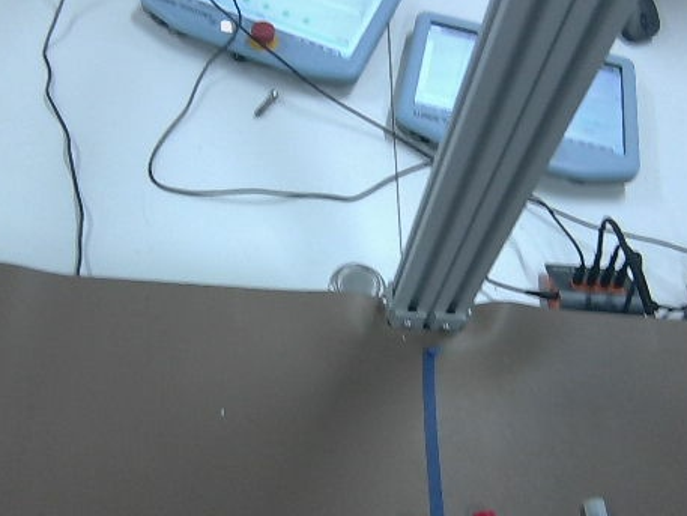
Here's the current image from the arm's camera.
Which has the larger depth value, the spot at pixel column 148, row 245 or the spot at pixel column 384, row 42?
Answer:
the spot at pixel column 384, row 42
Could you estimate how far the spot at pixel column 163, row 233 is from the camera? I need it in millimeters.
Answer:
693 mm
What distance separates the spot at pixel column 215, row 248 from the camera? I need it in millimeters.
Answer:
691 mm
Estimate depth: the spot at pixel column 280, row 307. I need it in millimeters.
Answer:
557 mm
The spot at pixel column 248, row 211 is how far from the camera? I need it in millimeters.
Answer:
722 mm
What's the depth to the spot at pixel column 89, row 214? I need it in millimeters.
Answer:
693 mm
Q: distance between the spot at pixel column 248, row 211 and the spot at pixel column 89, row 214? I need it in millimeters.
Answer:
156 mm
